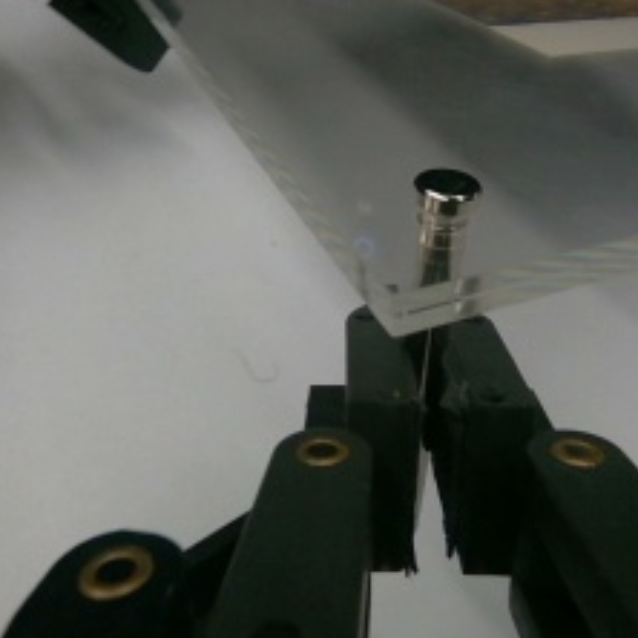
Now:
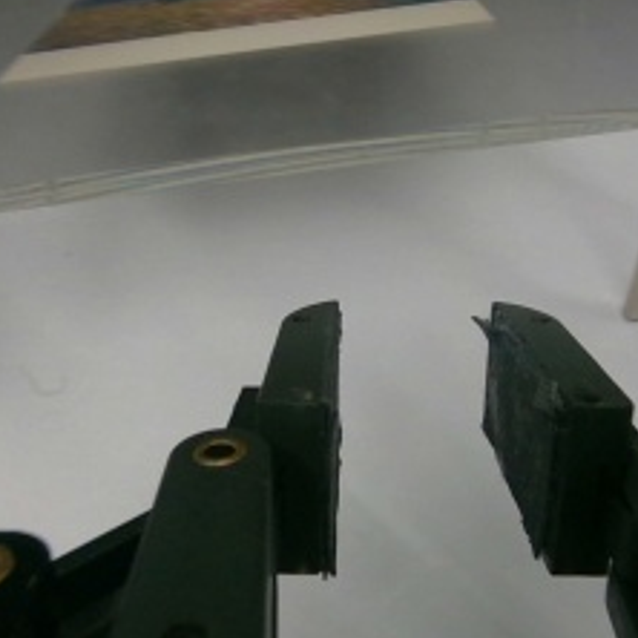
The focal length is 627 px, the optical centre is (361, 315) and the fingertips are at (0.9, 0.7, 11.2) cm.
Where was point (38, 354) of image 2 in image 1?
[256, 342]
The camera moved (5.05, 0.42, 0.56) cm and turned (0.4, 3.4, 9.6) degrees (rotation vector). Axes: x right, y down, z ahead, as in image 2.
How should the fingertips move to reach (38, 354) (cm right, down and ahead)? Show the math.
Same point in image 1: (256, 342)
Lens distortion: small
With the camera's turn undone = (256, 342) rotated by (-0.4, -3.4, -9.6) degrees = (224, 367)
Disparity in x = 224 - 38 = 186 px
Pixels from centre = 224 - 361 = -137 px
Depth = (focal length * move right - pixels from centre * move ahead) / disparity = (627 * 5.05 - (-137) * 0.56) / 186 = (3166.35 - (-76.72)) / 186 = 3243.07 / 186 = 17.4 cm
Right of the camera = (x - centre x) * depth / focal length = (38 - 361) * 17.4 / 627 = -9.0 cm
Down from the camera = (y - centre y) * depth / focal length = (354 - 315) * 17.4 / 627 = 1.1 cm
Offset = (right, down, depth) - fingertips = (-9.0, 1.1, 17.4) - (0.9, 0.7, 11.2) = (-9.9, 0.4, 6.2) cm
Between the fingers? no
